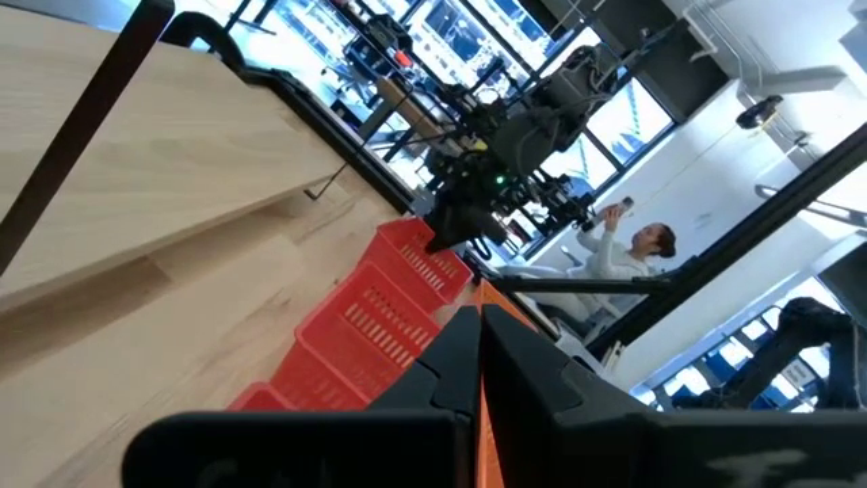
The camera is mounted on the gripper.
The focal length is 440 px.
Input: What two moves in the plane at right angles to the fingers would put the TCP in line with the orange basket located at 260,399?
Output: Left 97 millimeters; down 86 millimeters
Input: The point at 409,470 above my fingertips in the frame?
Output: No
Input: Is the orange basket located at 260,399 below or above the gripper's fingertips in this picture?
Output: Below
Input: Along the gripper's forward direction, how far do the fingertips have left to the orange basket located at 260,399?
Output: 78 millimeters
